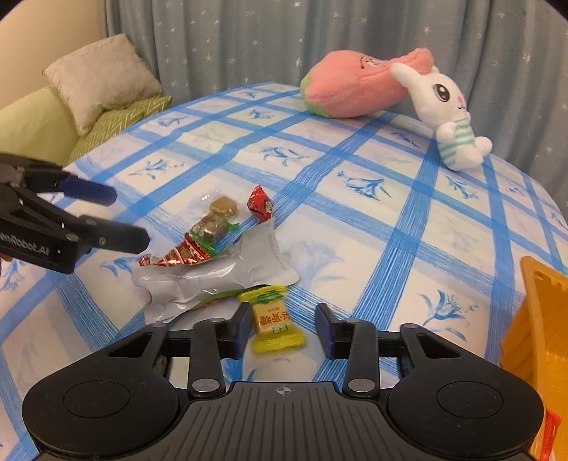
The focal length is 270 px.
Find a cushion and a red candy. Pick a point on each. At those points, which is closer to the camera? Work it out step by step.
Cushion: at (103, 76), depth ≈ 71.1 cm
Red candy: at (259, 204), depth ≈ 22.1 cm
Compare the depths: 22.1 < 71.1
Closer to the camera: red candy
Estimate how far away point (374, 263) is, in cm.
20.7
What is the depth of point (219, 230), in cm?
21.2
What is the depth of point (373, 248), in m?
0.217
